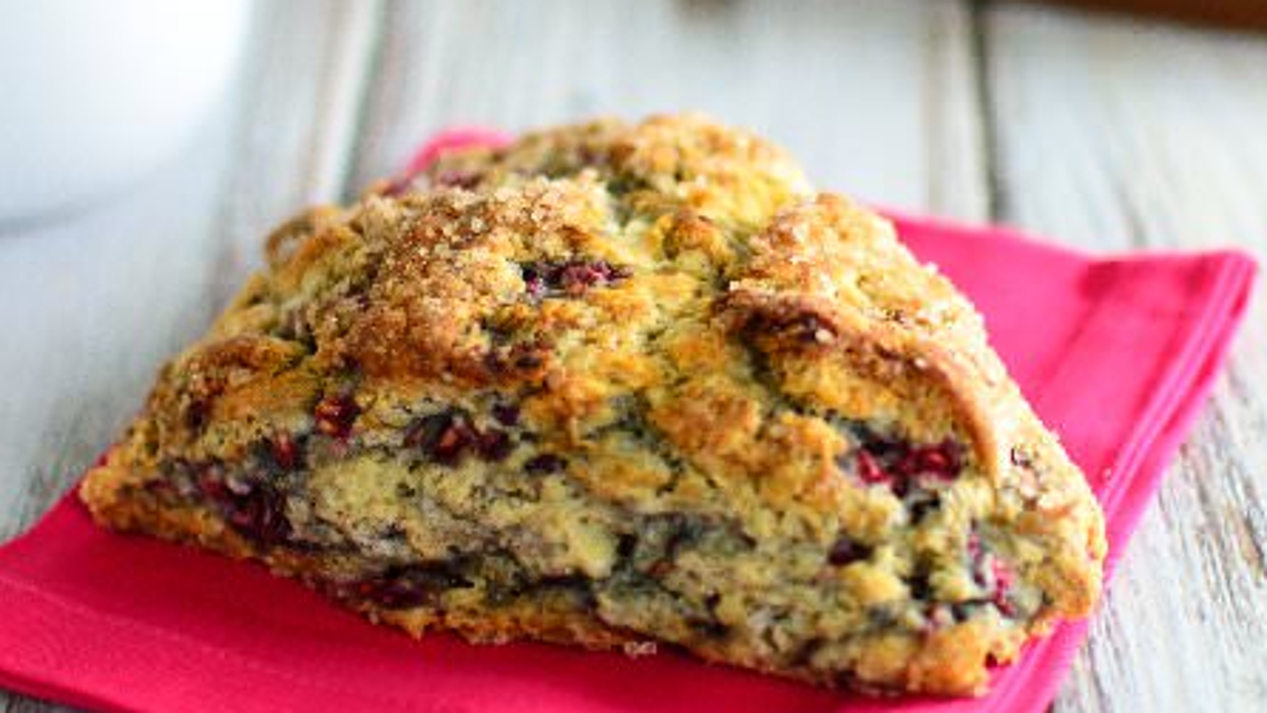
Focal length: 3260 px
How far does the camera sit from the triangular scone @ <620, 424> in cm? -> 34.6
